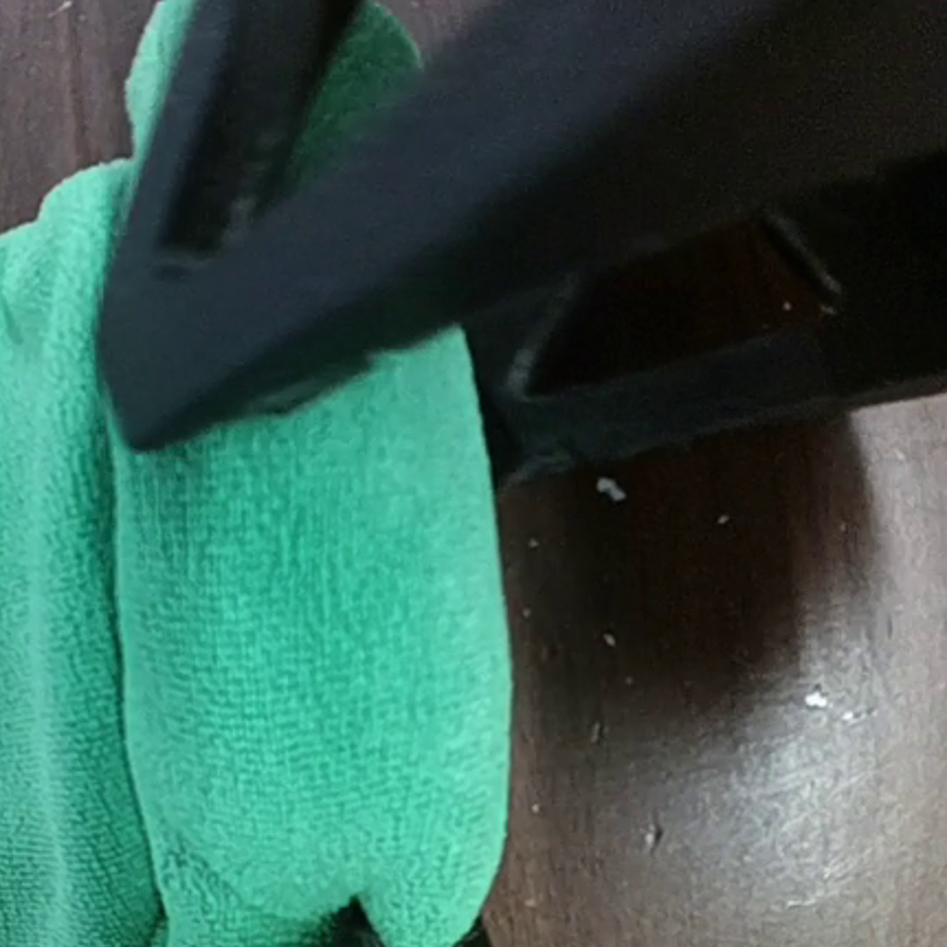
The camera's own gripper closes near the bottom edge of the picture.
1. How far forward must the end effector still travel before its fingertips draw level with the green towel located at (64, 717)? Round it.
around 1cm
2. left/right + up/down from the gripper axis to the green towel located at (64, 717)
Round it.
5cm left, 3cm up
